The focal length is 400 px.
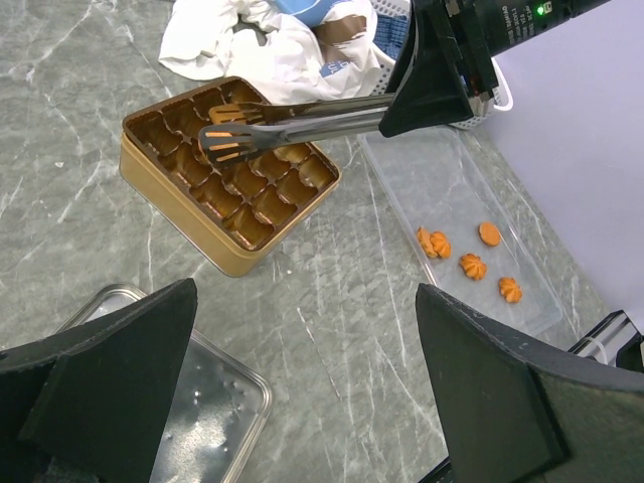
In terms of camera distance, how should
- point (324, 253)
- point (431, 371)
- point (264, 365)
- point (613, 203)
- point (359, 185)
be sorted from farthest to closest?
point (613, 203) → point (359, 185) → point (324, 253) → point (264, 365) → point (431, 371)

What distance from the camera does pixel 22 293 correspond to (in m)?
0.32

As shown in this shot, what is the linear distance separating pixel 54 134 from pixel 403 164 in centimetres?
47.4

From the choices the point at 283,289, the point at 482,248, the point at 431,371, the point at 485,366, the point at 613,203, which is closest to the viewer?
the point at 485,366

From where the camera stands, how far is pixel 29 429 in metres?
0.07

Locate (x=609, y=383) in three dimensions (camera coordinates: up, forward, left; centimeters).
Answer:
(-1.9, 5.2, -3.9)

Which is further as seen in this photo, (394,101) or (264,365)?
(264,365)

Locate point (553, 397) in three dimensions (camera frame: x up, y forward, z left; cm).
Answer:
(-2.4, 6.1, -3.7)

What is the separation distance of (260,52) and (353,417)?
491mm

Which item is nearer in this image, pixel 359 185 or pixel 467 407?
pixel 467 407

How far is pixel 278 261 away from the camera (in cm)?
44.9

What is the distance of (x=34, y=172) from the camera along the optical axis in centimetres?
37.4

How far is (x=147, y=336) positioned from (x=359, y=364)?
35.4 cm

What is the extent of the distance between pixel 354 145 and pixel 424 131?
182 mm

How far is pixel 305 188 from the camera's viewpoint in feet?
1.49

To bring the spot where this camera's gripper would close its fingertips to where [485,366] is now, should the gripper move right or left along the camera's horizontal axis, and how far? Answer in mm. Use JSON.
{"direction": "right", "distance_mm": 42}

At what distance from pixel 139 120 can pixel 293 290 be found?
232mm

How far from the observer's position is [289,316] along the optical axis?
42.3cm

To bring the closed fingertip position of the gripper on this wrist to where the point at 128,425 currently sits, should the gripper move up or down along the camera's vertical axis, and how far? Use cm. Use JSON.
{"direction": "down", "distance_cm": 2.8}

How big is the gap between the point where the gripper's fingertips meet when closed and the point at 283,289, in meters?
0.29

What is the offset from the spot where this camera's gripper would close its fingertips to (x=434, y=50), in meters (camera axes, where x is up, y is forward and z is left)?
(0.158, 0.134, -0.088)

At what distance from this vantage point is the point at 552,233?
75.8 centimetres

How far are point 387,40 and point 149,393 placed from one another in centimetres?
79.4

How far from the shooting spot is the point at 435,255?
0.55 meters

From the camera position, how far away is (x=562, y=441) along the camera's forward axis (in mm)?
60

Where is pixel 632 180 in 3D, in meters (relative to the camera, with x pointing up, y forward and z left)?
(0.111, 0.680, -0.545)

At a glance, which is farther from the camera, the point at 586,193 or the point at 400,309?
the point at 586,193
